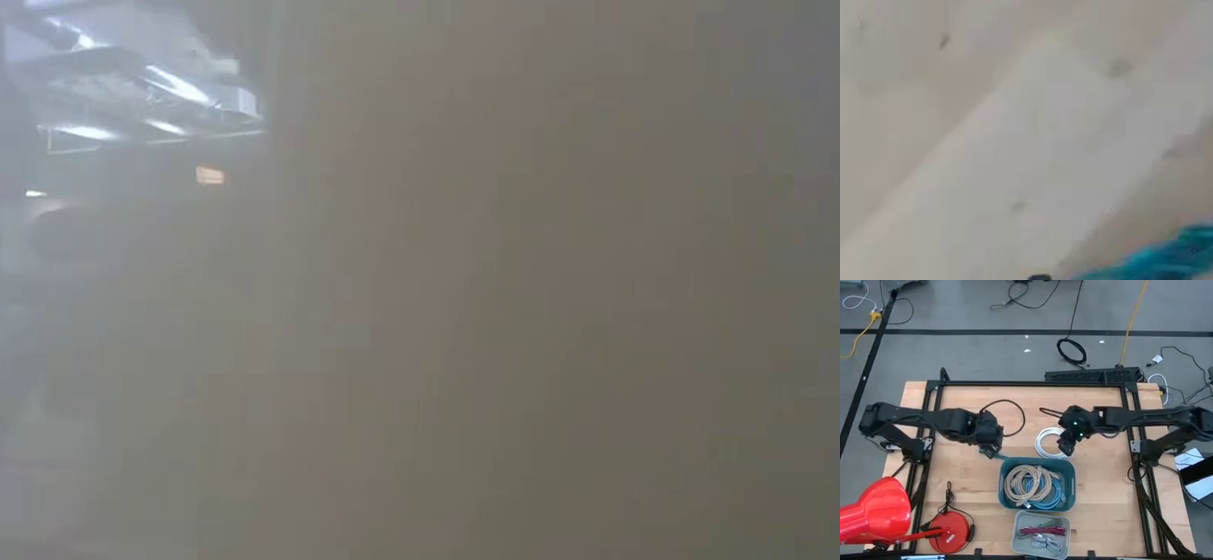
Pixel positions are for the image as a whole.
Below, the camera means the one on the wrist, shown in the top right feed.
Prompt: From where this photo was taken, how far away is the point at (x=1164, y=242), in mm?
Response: 281 millimetres.

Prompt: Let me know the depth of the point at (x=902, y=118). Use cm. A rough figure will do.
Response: 32 centimetres.

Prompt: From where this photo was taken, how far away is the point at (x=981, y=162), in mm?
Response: 309 millimetres.

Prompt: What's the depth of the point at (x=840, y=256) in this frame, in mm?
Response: 321 millimetres.

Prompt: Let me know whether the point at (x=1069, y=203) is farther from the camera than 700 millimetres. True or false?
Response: False.

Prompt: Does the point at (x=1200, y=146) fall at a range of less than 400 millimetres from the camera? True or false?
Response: True.

